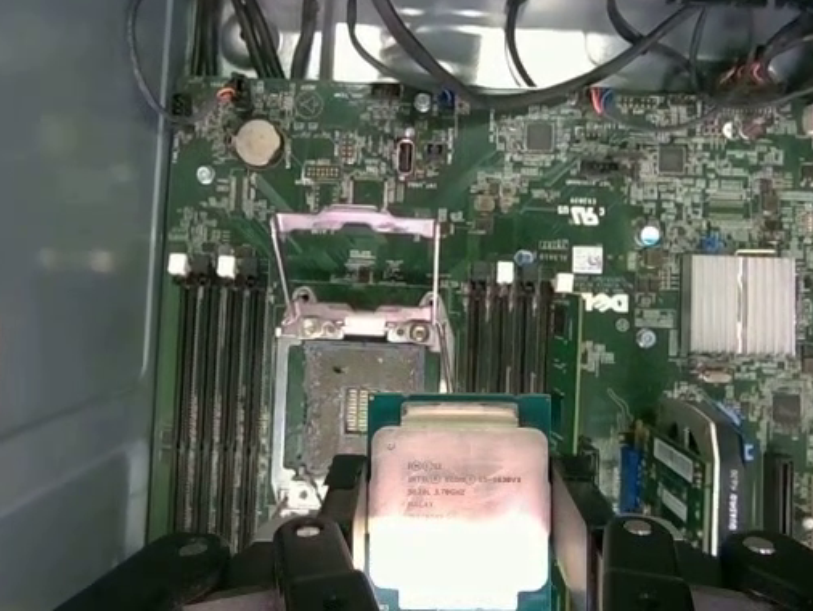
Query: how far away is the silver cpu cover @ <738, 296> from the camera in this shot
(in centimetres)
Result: 26.2 centimetres
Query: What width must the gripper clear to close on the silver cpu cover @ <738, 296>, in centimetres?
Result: 4.5 centimetres
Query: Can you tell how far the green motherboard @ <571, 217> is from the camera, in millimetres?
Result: 278 millimetres
